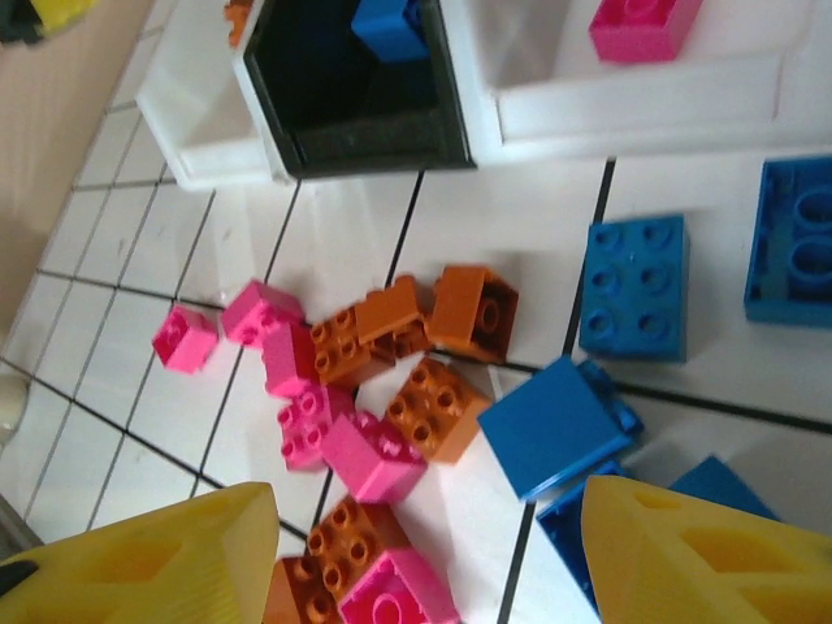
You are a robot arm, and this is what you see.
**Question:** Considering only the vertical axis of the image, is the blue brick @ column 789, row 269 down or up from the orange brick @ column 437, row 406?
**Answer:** up

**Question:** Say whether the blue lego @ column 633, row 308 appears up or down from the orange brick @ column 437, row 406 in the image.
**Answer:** up

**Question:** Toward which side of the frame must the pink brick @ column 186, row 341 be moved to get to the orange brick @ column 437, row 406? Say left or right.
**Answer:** right

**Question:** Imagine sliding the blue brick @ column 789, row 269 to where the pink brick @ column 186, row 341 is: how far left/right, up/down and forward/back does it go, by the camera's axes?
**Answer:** left 24.8 cm, then down 2.8 cm, then forward 16.7 cm

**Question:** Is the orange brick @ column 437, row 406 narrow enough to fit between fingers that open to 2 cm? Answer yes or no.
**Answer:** no

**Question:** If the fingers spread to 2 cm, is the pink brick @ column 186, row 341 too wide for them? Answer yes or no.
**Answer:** yes

